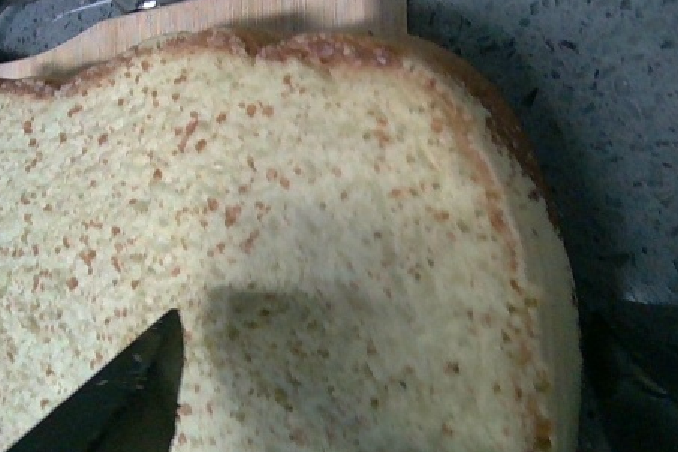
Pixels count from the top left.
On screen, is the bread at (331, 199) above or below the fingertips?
above

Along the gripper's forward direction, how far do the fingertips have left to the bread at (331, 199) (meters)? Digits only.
0.007

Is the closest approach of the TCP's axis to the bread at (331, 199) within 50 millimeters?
yes

